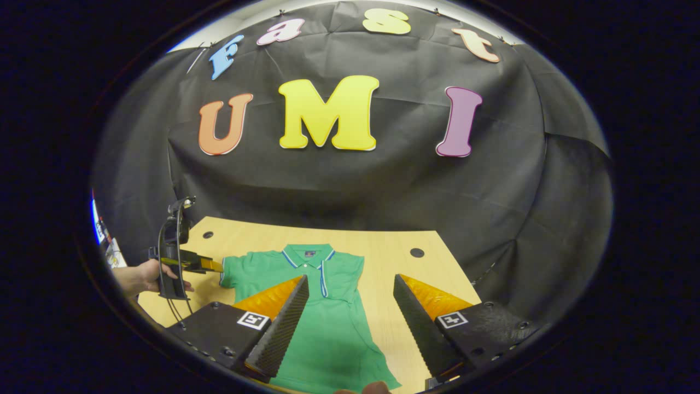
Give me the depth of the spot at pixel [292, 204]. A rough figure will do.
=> ~68 cm
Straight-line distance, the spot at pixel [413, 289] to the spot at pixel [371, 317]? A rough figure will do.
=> ~33 cm
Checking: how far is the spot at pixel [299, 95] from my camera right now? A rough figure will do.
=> ~48 cm
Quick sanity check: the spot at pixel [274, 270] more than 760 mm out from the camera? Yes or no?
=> no
